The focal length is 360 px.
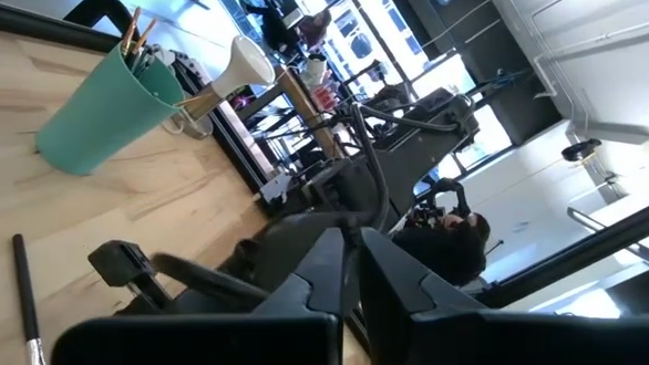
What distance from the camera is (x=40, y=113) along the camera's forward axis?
0.36m

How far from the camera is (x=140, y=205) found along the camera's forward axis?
41.5 centimetres

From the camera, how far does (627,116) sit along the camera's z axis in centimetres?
346.1

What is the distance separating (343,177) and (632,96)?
4141mm

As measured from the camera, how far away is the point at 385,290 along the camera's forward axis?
0.250 ft

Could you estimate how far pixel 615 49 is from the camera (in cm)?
315.5

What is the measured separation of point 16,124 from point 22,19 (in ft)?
0.50

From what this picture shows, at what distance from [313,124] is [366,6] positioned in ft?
9.78

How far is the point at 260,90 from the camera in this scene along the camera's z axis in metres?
2.60

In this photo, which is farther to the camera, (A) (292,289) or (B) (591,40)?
(B) (591,40)

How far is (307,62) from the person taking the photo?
6.857ft

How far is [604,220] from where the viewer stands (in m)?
3.98

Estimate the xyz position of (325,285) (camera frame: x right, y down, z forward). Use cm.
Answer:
(0.0, 2.1, 7.2)

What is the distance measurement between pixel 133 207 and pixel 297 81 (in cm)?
170.8

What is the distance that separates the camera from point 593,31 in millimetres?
3301

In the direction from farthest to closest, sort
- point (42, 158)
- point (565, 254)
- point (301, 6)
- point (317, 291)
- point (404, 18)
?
point (404, 18), point (301, 6), point (565, 254), point (42, 158), point (317, 291)

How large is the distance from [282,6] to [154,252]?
13.325 feet

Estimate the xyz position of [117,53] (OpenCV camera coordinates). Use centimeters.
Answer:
(-17.8, -11.1, 30.4)

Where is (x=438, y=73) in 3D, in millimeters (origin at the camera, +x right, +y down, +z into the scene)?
(1374, -1322, 4378)

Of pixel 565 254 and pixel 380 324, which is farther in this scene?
pixel 565 254

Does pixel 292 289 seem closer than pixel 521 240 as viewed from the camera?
Yes

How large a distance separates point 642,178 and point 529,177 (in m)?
1.02

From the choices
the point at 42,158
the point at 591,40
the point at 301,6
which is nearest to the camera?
the point at 42,158
